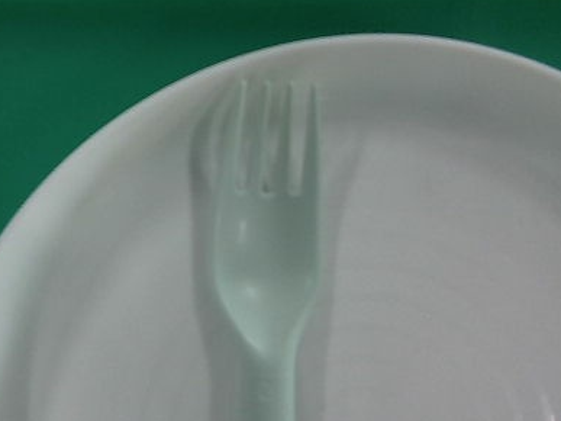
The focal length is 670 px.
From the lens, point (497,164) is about 156 mm away.
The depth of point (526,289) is 161 mm.
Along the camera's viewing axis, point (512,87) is 144 mm out.
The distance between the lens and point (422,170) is 156 mm.
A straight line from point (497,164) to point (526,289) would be 29 mm long.
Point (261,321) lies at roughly 151 mm from the camera.
